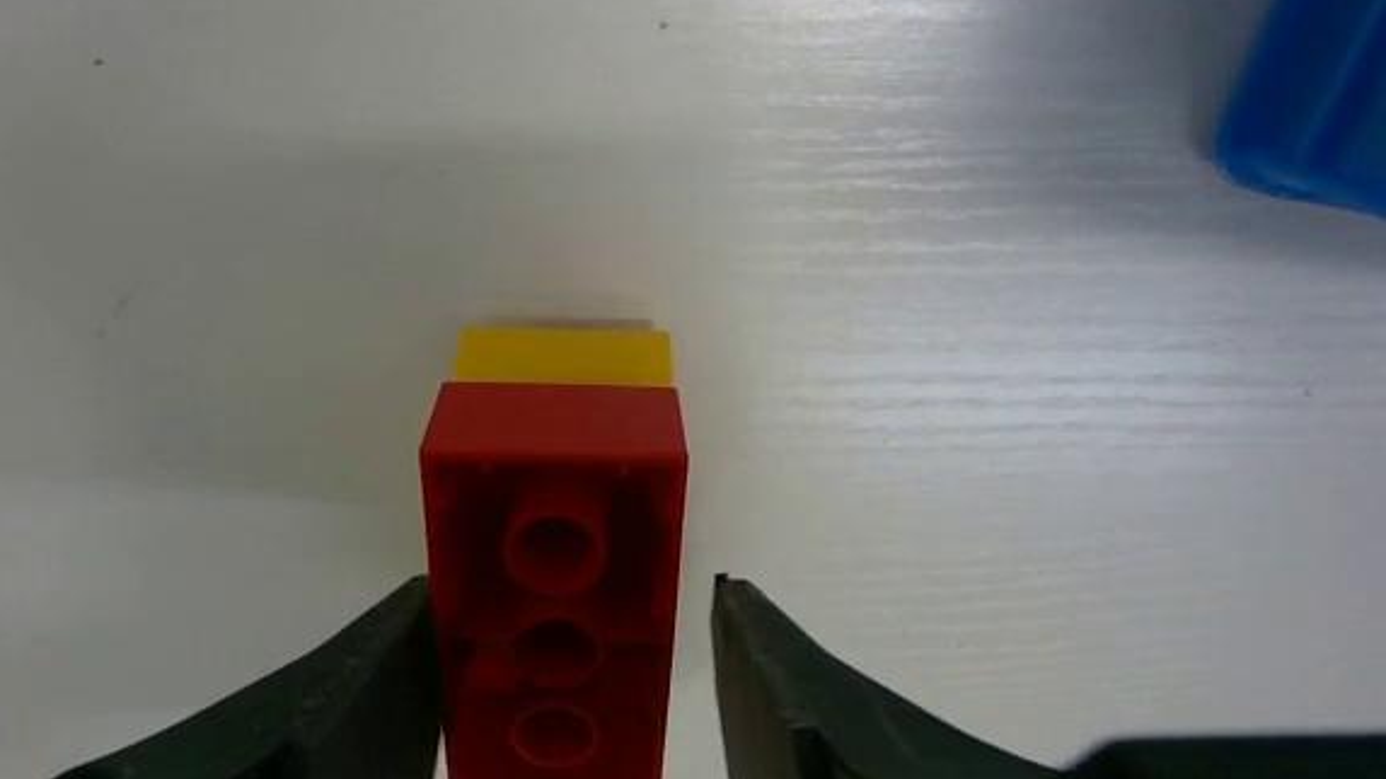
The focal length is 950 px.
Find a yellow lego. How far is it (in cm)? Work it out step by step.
Pixel: (567, 352)
Edges: (458, 354), (671, 354)
Apparent size = 671 − 458 = 213 px
Real size ≈ 3.1 cm
Distance from the camera = focal length × real size / apparent size = 950 × 3.1 / 213 = 13.8 cm
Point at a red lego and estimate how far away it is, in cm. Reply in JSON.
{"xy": [555, 622], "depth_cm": 13.0}
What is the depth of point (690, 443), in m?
0.158
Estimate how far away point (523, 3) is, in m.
0.124
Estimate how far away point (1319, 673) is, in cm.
18.6
